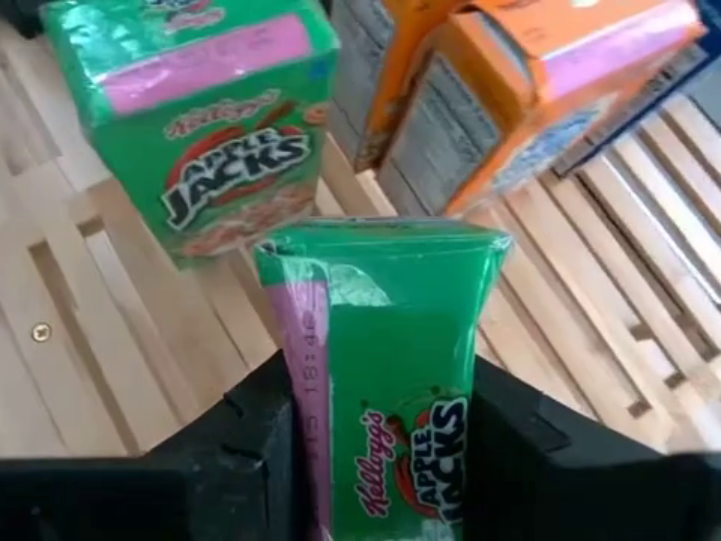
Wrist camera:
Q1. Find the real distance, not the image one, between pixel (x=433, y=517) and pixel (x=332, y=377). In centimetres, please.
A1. 2.9 centimetres or so.

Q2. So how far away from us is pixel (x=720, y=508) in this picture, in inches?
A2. Somewhere near 1.5 inches.

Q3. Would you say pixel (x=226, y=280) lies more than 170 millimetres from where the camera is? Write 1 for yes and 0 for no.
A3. 1

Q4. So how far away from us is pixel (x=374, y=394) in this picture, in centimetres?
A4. Around 8.0 centimetres.

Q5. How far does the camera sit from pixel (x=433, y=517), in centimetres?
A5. Its depth is about 8.1 centimetres.

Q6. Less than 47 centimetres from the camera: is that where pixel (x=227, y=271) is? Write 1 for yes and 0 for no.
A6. 1

